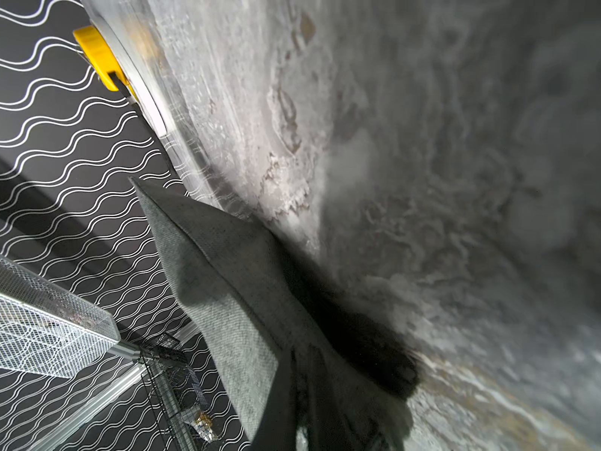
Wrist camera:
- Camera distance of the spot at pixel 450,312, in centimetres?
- The camera is separated from the spot at pixel 450,312 by 6.7 centimetres.
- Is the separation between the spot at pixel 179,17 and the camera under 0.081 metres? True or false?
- false
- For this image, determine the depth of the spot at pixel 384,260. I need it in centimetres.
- Looking through the camera, the spot at pixel 384,260 is about 8.0 centimetres away.
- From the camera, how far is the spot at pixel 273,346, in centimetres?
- The estimated depth of the spot at pixel 273,346 from the camera is 10.5 centimetres.
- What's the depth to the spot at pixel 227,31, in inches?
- Looking through the camera, the spot at pixel 227,31 is about 3.2 inches away.
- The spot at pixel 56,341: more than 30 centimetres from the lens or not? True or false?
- true
